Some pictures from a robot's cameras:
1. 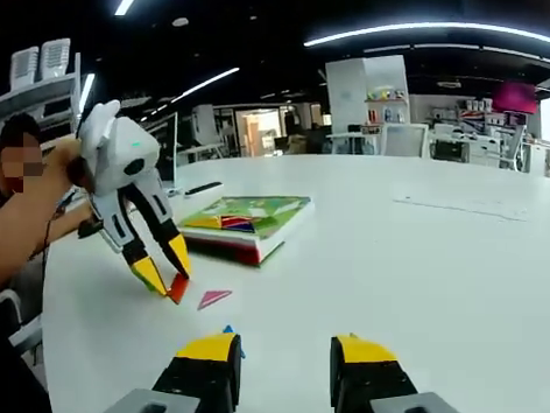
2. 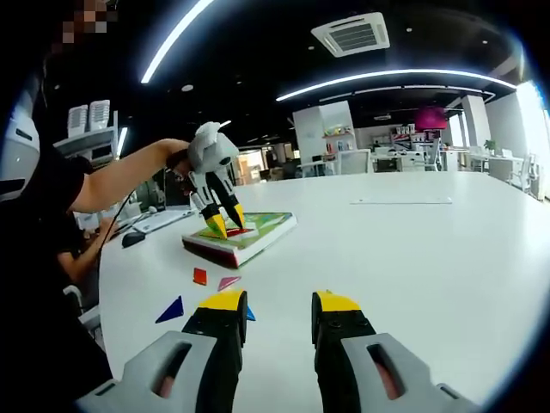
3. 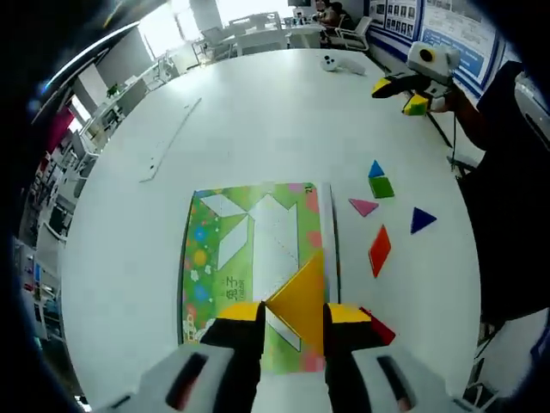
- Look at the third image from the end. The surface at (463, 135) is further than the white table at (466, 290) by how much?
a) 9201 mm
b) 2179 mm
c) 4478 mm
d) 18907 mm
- b
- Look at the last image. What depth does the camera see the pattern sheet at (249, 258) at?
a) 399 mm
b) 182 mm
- b
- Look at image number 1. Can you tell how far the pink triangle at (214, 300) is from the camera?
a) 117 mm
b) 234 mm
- b
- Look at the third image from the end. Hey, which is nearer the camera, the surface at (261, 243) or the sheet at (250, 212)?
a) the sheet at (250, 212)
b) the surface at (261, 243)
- b
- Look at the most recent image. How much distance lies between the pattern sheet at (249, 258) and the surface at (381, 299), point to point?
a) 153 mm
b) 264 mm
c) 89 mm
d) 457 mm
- a
